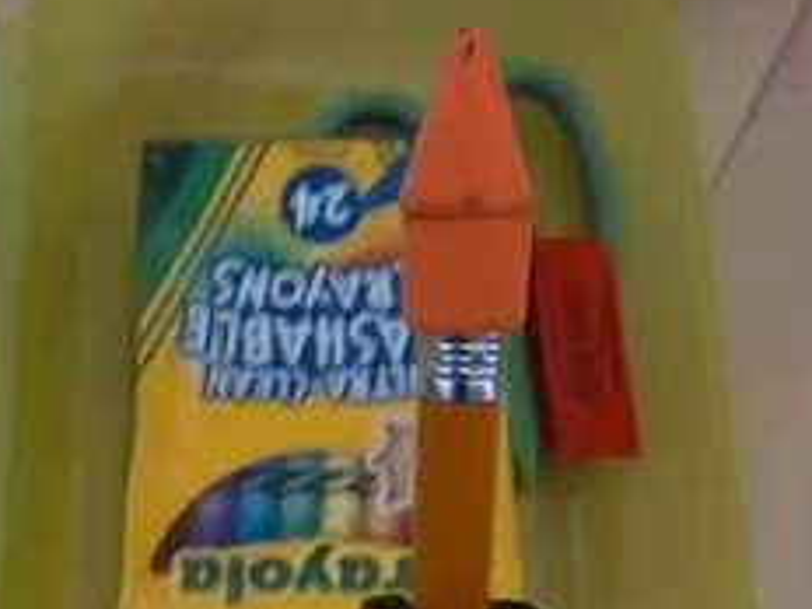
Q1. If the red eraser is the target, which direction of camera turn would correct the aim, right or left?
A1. Right

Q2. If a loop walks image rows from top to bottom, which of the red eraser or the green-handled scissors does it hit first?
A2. The green-handled scissors

